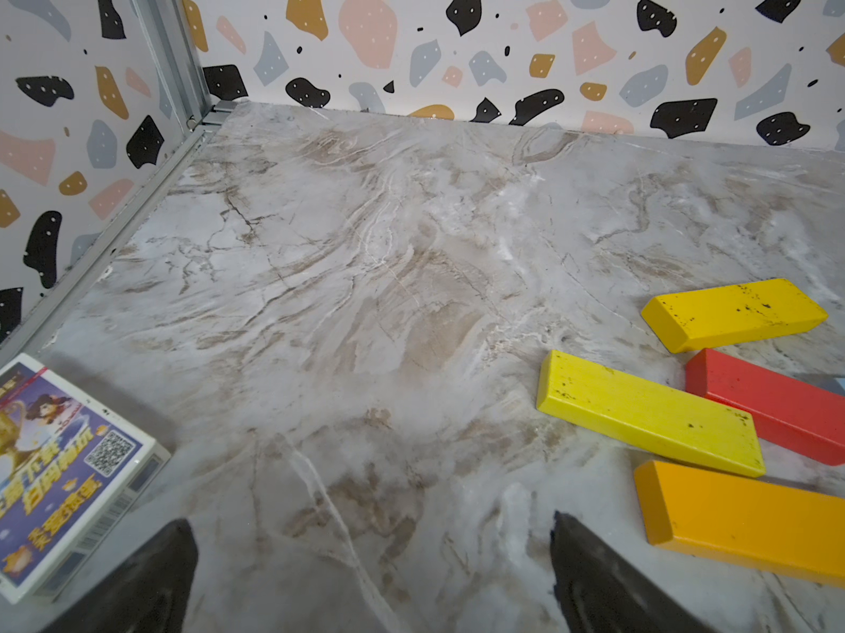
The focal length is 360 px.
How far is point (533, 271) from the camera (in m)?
0.24
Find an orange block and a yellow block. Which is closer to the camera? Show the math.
Orange block: pixel (763, 522), depth ≈ 14.1 cm
Yellow block: pixel (646, 410), depth ≈ 16.8 cm
Depths: 14.1 < 16.8
Closer to the camera: orange block
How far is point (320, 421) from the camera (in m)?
0.18
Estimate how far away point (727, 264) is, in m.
0.25
